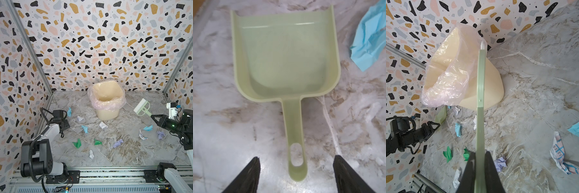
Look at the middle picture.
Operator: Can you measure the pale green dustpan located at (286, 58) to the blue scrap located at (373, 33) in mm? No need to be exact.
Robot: Straight line: 115 millimeters.
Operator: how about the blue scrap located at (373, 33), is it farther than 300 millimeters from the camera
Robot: No
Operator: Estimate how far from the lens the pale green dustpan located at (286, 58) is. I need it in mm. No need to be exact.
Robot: It's about 149 millimeters away.
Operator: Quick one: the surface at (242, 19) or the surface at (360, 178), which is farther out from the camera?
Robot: The surface at (242, 19) is farther.
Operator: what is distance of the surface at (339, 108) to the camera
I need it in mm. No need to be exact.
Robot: Depth: 141 millimeters.
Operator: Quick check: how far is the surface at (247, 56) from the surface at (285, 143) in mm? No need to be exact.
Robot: Close to 119 millimeters.
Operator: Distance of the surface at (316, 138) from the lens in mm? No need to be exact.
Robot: The surface at (316, 138) sits about 139 millimeters away.
